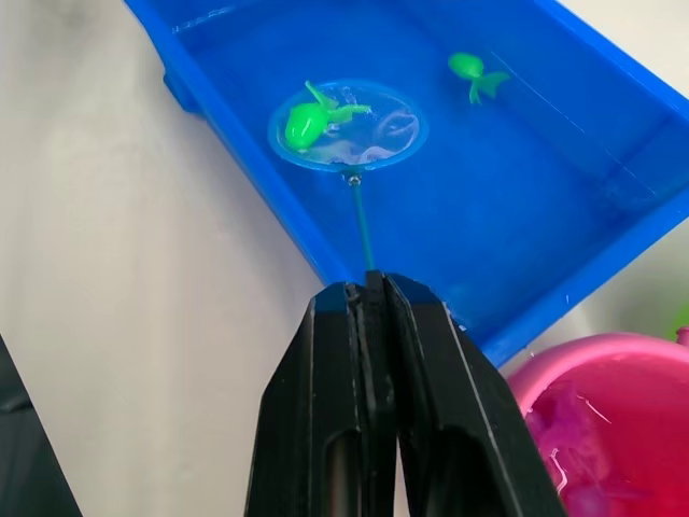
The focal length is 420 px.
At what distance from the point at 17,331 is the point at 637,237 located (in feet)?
1.006

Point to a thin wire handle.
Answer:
[362, 222]

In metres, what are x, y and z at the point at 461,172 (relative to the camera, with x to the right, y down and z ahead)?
(0.068, -0.048, 0.246)

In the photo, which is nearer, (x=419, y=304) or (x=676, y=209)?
(x=419, y=304)

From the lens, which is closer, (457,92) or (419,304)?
(419,304)

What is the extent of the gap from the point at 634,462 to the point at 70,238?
311 mm

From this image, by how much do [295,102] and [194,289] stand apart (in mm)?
121

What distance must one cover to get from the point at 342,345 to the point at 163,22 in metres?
0.257

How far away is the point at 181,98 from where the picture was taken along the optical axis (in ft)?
0.877

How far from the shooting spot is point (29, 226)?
0.822ft

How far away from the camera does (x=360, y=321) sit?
0.074 m

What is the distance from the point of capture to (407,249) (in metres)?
0.228

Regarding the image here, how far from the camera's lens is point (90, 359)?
0.727ft

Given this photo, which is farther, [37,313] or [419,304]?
[37,313]

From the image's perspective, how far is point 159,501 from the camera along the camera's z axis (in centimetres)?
19.6

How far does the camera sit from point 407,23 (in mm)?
293

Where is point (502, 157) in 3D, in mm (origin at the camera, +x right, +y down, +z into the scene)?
(95, -59, 253)

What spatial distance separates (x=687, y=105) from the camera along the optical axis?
199 mm
